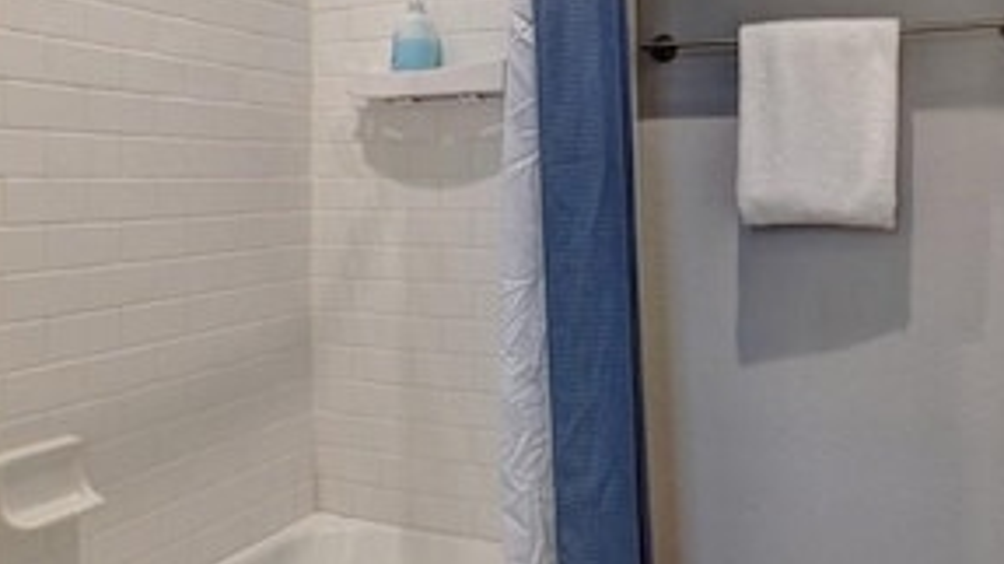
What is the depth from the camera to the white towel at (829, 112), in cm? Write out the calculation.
Edges: (818, 18), (818, 227)
True size across the line of sight ≈ 38.3 cm
Size in the image = 227 − 18 = 209 px
Focal length ≈ 920 px
Depth = focal length × true size / size in the image = 920 × 38.3 / 209 = 168.6 cm
